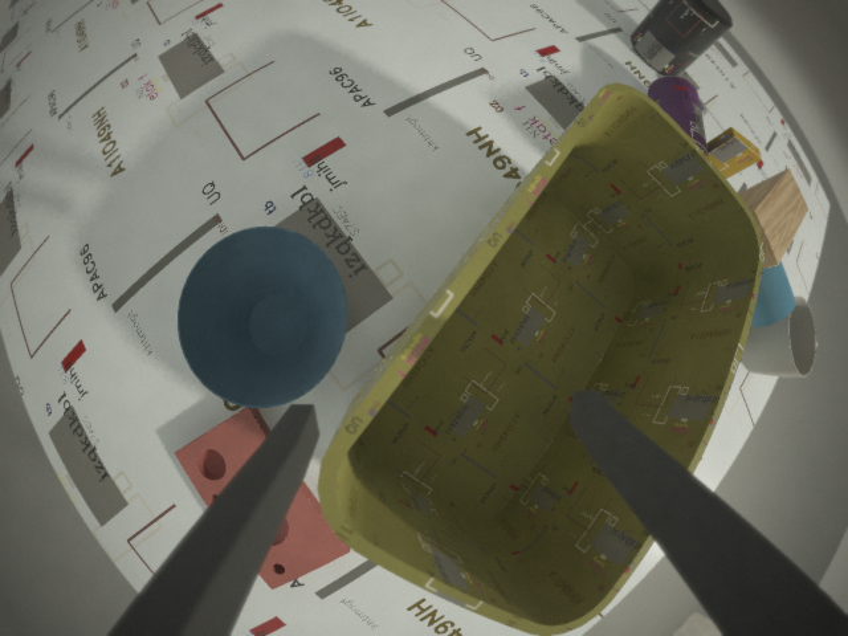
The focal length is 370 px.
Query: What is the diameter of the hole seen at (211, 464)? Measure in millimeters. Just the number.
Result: 19
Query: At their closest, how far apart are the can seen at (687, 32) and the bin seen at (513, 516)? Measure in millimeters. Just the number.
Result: 250
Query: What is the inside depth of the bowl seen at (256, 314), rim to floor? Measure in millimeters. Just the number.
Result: 43
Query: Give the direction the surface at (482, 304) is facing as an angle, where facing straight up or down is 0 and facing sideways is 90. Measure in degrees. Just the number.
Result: 0
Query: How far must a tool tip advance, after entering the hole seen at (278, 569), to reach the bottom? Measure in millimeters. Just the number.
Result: 8
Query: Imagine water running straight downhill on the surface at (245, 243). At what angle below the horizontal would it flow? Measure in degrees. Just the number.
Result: 67
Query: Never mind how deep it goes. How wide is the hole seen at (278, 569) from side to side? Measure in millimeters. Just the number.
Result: 8
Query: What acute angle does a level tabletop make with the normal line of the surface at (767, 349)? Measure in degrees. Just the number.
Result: 4
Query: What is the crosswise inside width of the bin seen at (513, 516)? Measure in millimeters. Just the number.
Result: 109
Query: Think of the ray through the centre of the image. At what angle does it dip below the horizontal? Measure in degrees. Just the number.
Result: 79
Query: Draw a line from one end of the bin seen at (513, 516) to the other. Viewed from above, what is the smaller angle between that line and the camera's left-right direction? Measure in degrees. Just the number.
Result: 53
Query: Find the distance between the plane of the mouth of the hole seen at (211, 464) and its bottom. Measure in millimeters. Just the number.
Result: 9
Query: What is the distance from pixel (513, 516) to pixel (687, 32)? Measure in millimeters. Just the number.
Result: 451
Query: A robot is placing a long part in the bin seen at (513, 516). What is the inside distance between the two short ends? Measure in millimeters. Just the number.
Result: 205
